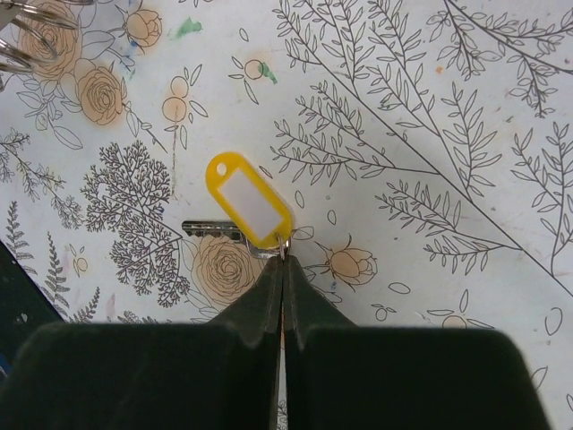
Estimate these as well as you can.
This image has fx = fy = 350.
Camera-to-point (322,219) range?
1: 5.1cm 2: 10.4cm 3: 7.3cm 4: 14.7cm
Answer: 4
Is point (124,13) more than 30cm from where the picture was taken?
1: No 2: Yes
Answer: 1
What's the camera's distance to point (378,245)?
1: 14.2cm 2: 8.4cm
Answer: 1
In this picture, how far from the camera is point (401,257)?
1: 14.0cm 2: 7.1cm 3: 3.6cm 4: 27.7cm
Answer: 1
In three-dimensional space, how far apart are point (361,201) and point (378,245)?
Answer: 1.9cm
